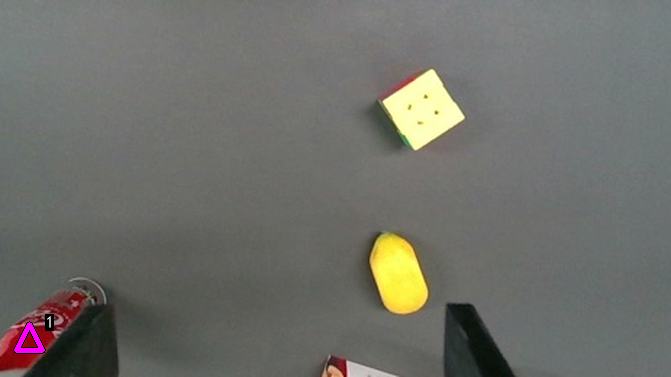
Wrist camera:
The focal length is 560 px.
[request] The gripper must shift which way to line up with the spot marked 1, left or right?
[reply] left
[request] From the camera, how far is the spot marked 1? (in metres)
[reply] ~0.479 metres
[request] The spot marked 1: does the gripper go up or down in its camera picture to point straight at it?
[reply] down
